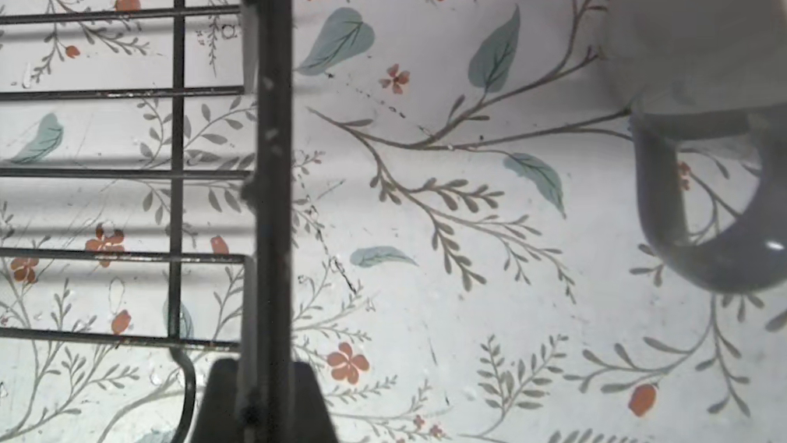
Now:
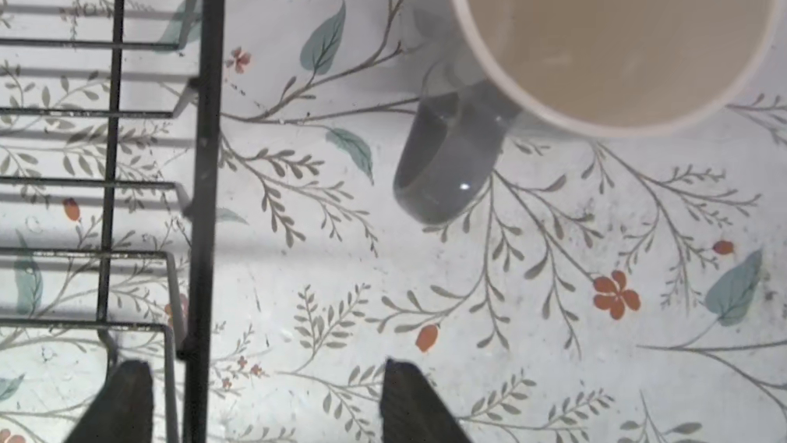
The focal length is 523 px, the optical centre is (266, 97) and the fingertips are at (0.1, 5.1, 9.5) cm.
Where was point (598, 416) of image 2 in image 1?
out of view
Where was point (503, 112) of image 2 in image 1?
out of view
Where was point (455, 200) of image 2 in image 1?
[764, 264]
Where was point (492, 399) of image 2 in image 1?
out of view
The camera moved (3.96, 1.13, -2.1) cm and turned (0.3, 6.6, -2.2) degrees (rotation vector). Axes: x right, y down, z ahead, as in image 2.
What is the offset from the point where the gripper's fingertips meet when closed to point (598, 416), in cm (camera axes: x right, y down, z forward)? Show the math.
Same point in image 1: out of view, so can't triangulate
Estimated depth ≈ 21.6 cm
Right of the camera ≈ 13.7 cm
Down from the camera ≈ 12.3 cm
From the fingertips = (right, down, depth) − fingertips = (13.7, 12.3, 21.6) − (0.1, 5.1, 9.5) = (13.6, 7.2, 12.1) cm
If I closed now, would that point be between the fingertips? no
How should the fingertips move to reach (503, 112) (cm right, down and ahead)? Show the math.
Same point in image 1: out of view, so can't triangulate
Estimated depth ≈ 13.6 cm
Right of the camera = (x − centre x) × depth / focal length = (503 − 266) × 13.6 / 523 = 6.2 cm
Down from the camera = (y − centre y) × depth / focal length = (112 − 97) × 13.6 / 523 = 0.4 cm
From the fingertips = (right, down, depth) − fingertips = (6.2, 0.4, 13.6) − (0.1, 5.1, 9.5) = (6.1, -4.7, 4.1) cm
If I closed now, would that point be between the fingertips? no
